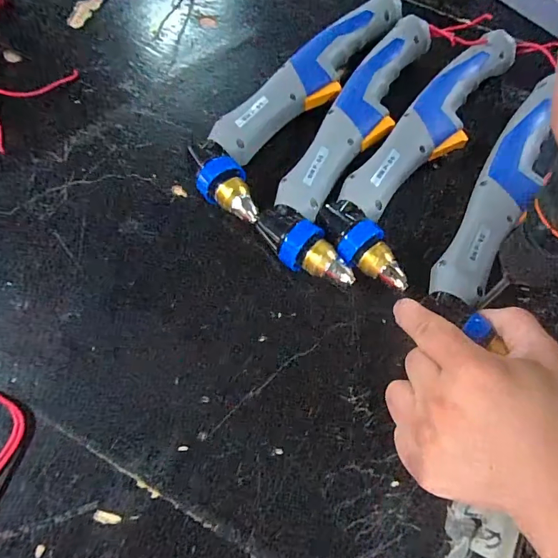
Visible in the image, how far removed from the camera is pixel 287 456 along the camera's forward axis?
0.880ft

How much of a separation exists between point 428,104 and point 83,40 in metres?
0.335

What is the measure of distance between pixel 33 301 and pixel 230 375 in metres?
0.153

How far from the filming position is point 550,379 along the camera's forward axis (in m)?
0.221

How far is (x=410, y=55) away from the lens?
0.370 metres

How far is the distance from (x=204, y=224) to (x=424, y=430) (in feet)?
0.715

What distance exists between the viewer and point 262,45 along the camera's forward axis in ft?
1.376

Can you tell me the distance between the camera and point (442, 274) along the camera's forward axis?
0.278 m

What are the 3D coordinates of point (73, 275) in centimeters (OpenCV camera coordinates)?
(-15.0, -0.3, 32.4)

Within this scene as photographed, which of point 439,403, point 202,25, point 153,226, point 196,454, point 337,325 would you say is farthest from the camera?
point 202,25

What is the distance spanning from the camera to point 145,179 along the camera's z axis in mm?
358

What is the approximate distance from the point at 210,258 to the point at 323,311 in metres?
0.095

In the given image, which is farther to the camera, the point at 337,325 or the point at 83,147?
the point at 83,147

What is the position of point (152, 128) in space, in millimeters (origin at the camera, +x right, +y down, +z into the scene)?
(-109, -131, 378)

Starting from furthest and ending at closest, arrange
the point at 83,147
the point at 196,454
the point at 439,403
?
the point at 83,147, the point at 196,454, the point at 439,403

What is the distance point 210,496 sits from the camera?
0.261 meters

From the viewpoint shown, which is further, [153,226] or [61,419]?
[153,226]

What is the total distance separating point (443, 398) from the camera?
21.9 cm

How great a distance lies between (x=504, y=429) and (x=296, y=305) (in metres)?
0.154

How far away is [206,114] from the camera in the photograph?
0.386 meters

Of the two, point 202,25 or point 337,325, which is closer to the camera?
point 337,325

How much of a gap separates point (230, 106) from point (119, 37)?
0.139m

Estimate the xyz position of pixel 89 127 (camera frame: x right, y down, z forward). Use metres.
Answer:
(-0.163, -0.132, 0.381)
